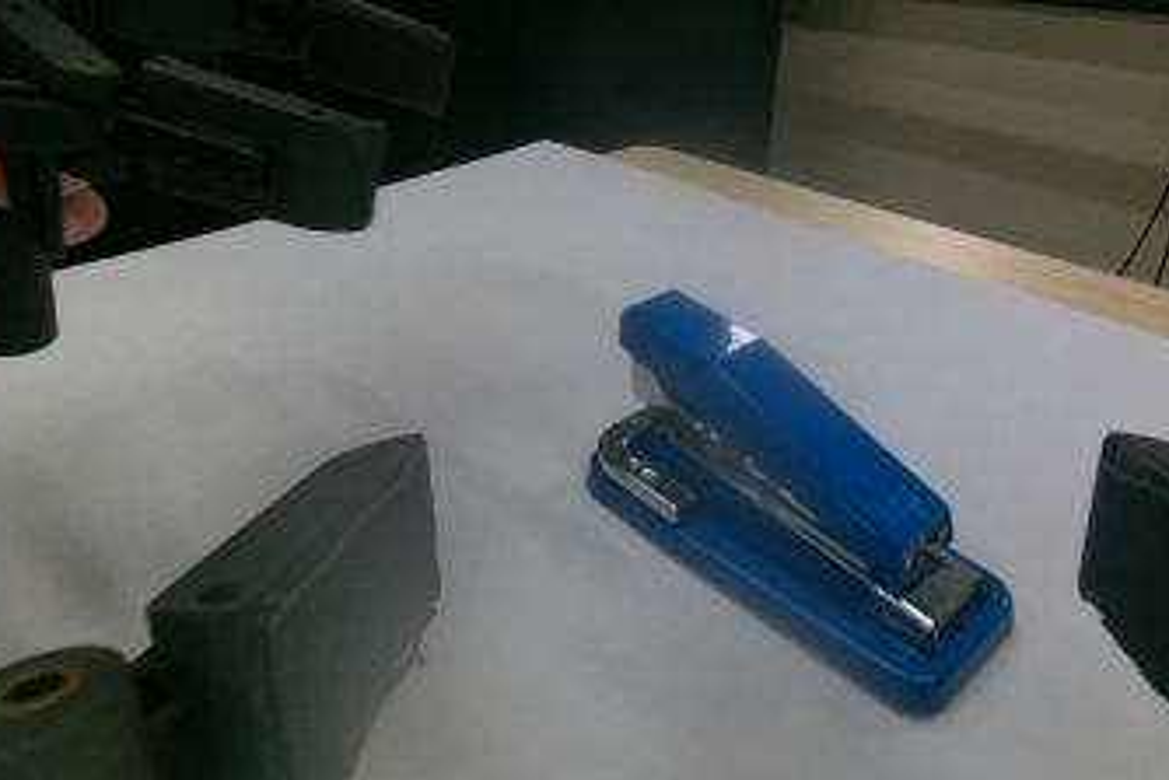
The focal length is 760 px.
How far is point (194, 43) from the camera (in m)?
0.195
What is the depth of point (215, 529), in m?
0.241
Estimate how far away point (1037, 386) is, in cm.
29.9
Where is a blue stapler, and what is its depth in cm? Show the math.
Position in the image: (736, 470)
Edge pixels: (635, 387), (992, 646)
Size in pixels = √((992 − 635)² + (646 − 387)²) = 441 px
Physical size ≈ 12.8 cm
Depth = focal length × physical size ÷ size in pixels = 760 × 12.8 ÷ 441 = 22.1 cm
